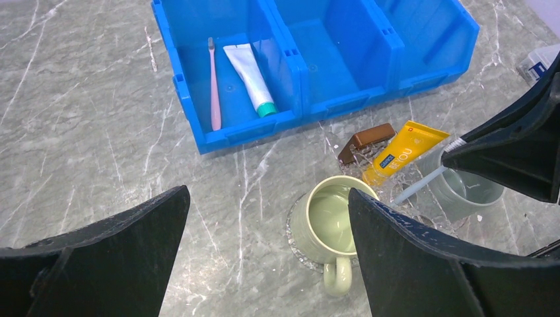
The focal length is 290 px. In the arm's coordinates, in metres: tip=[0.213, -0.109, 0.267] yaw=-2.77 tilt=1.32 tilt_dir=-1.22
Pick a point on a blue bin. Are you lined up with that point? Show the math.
Blue bin: at (350, 54)
Spot straight below the gripper: (251, 253)
Gap right in the picture ≈ 0.151 m
Gap up in the picture ≈ 0.331 m
Picture right, in the arm's axes = (cos(yaw), sin(yaw)) = (cos(-2.77), sin(-2.77)) = (-0.932, -0.363)
Picture up, in the arm's axes = (-sin(yaw), cos(yaw)) = (0.363, -0.932)
Move = gap right × picture right + gap up × picture up = 0.151 × (-0.932, -0.363) + 0.331 × (0.363, -0.932) = (-0.021, -0.363) m
New position = tip + move = (0.213, -0.109) + (-0.021, -0.363) = (0.192, -0.472) m
Length of the move = √((-0.021)² + (-0.363)²) = 0.364 m
Lined up (within 0.02 m)? 0.364 ≥ 0.02, so no
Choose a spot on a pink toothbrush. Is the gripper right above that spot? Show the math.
Pink toothbrush: at (214, 98)
Spot straight below the gripper: (251, 253)
Gap right in the picture ≈ -0.073 m
Gap up in the picture ≈ 0.232 m
Picture right, in the arm's axes = (cos(yaw), sin(yaw)) = (cos(-2.77), sin(-2.77)) = (-0.932, -0.363)
Picture up, in the arm's axes = (-sin(yaw), cos(yaw)) = (0.363, -0.932)
Move = gap right × picture right + gap up × picture up = -0.073 × (-0.932, -0.363) + 0.232 × (0.363, -0.932) = (0.152, -0.190) m
New position = tip + move = (0.213, -0.109) + (0.152, -0.190) = (0.365, -0.299) m
Length of the move = √(0.152² + (-0.190)²) = 0.243 m
Lined up (within 0.02 m)? 0.243 ≥ 0.02, so no
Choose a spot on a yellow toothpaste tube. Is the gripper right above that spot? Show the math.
Yellow toothpaste tube: at (417, 138)
Spot straight below the gripper: (251, 253)
Gap right in the picture ≈ 0.167 m
Gap up in the picture ≈ 0.106 m
Picture right, in the arm's axes = (cos(yaw), sin(yaw)) = (cos(-2.77), sin(-2.77)) = (-0.932, -0.363)
Picture up, in the arm's axes = (-sin(yaw), cos(yaw)) = (0.363, -0.932)
Move = gap right × picture right + gap up × picture up = 0.167 × (-0.932, -0.363) + 0.106 × (0.363, -0.932) = (-0.117, -0.159) m
New position = tip + move = (0.213, -0.109) + (-0.117, -0.159) = (0.096, -0.268) m
Length of the move = √((-0.117)² + (-0.159)²) = 0.197 m
Lined up (within 0.02 m)? 0.197 ≥ 0.02, so no
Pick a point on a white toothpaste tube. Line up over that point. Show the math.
White toothpaste tube: at (238, 52)
Spot straight below the gripper: (251, 253)
Gap right in the picture ≈ -0.042 m
Gap up in the picture ≈ 0.323 m
Picture right, in the arm's axes = (cos(yaw), sin(yaw)) = (cos(-2.77), sin(-2.77)) = (-0.932, -0.363)
Picture up, in the arm's axes = (-sin(yaw), cos(yaw)) = (0.363, -0.932)
Move = gap right × picture right + gap up × picture up = -0.042 × (-0.932, -0.363) + 0.323 × (0.363, -0.932) = (0.156, -0.286) m
New position = tip + move = (0.213, -0.109) + (0.156, -0.286) = (0.369, -0.395) m
Length of the move = √(0.156² + (-0.286)²) = 0.326 m
Lined up before the move (within 0.02 m)? 0.326 ≥ 0.02, so no
